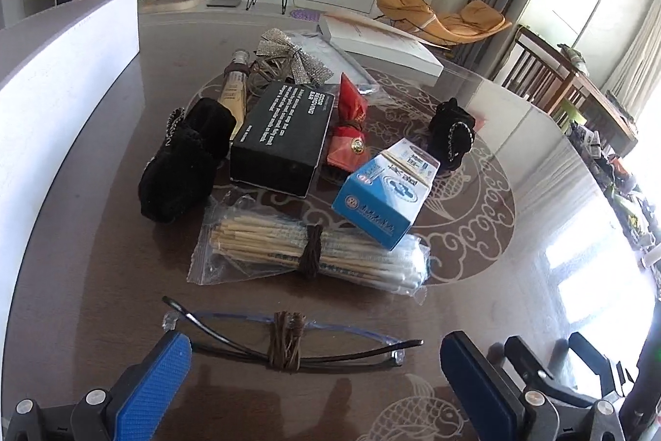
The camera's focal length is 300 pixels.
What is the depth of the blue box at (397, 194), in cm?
16.6
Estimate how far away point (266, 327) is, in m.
0.163
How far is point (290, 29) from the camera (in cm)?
40.4
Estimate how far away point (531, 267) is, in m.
0.242
